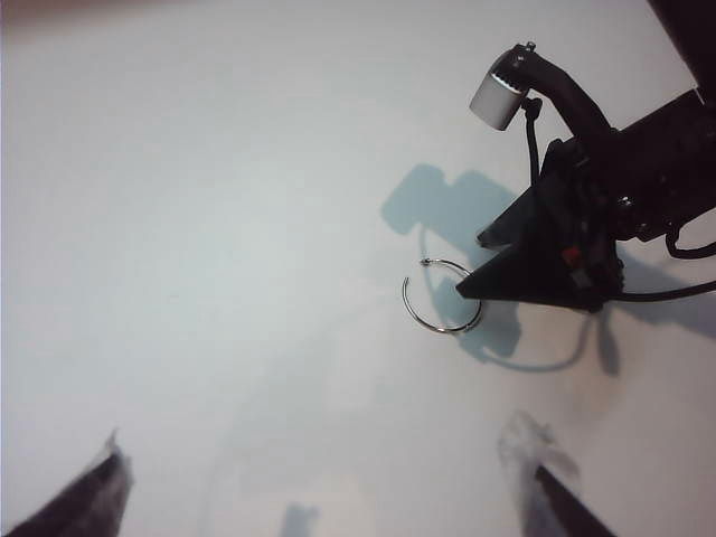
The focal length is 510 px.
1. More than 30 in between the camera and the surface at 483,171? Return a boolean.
False
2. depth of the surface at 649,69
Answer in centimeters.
Roughly 60 cm from the viewpoint.
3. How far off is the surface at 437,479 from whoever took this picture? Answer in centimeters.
The surface at 437,479 sits about 27 cm away.
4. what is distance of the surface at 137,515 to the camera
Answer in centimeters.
Somewhere near 23 cm.
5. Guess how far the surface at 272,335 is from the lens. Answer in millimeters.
It's 291 mm away.
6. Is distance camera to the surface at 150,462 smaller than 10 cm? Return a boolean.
False
